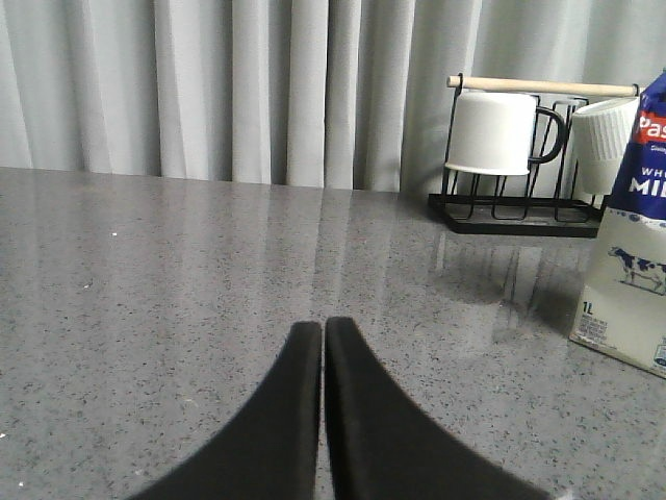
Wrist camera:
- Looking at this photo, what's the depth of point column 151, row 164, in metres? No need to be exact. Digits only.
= 0.77
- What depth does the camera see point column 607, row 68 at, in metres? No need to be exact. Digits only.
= 0.74
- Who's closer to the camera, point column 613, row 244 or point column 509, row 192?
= point column 613, row 244
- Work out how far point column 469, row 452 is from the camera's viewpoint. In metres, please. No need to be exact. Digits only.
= 0.07
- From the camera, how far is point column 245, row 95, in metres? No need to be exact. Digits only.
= 0.73
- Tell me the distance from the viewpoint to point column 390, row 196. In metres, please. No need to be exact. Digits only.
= 0.75
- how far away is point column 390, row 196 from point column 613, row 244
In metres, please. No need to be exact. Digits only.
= 0.42
